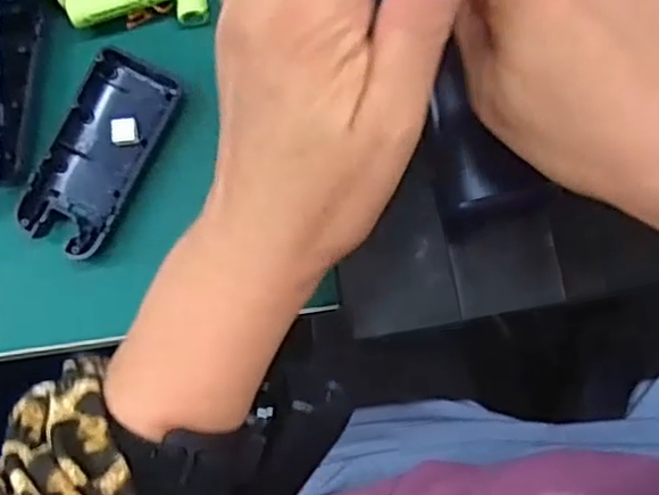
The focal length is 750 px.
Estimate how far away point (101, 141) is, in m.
0.34
